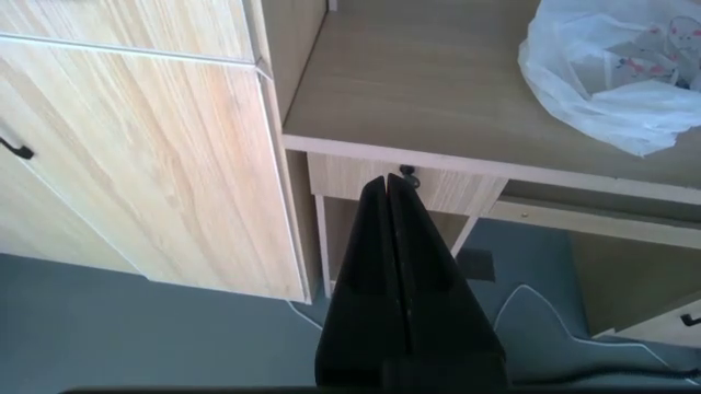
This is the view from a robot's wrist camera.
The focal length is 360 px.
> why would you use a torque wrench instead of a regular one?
A torque wrench lets you tighten a fastener to a set torque so it isn't too loose or too tight.
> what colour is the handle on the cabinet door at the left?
Black
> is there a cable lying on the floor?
Yes, there is.
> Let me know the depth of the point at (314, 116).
About 19.0 inches from the camera.
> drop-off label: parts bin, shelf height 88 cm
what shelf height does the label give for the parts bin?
The label gives a shelf height of 88 cm.
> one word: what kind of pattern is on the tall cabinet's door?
Woodgrain
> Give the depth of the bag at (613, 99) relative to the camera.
That's 17.8 inches.
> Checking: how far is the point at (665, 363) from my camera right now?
Roughly 41.9 inches from the viewpoint.
